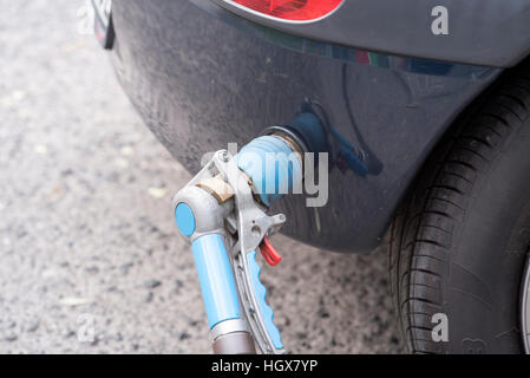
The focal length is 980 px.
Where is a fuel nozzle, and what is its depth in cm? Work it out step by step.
Pixel: (237, 236)
Edges: (230, 352), (247, 144)
Span in the image = √((247 − 230)² + (352 − 144)²) = 209 px
Physical span ≈ 25.0 cm
Depth = focal length × physical span / span in the image = 980 × 25.0 / 209 = 117.2 cm
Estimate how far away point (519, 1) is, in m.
1.089
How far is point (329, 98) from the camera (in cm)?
119.3
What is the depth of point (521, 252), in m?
1.237
